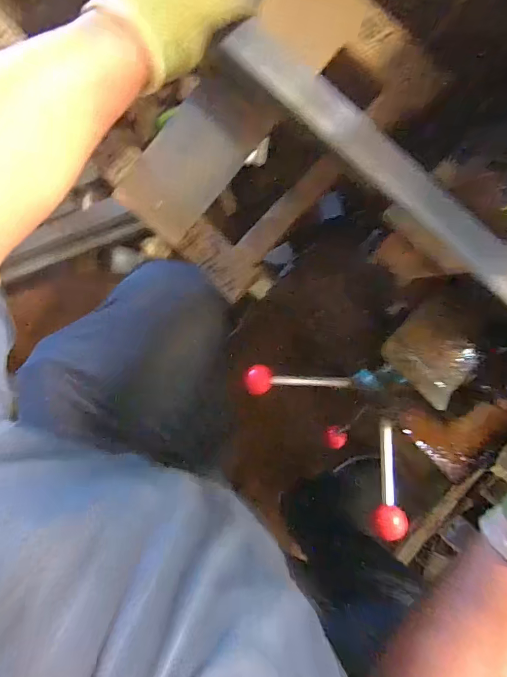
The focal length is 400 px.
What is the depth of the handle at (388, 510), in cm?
43.3
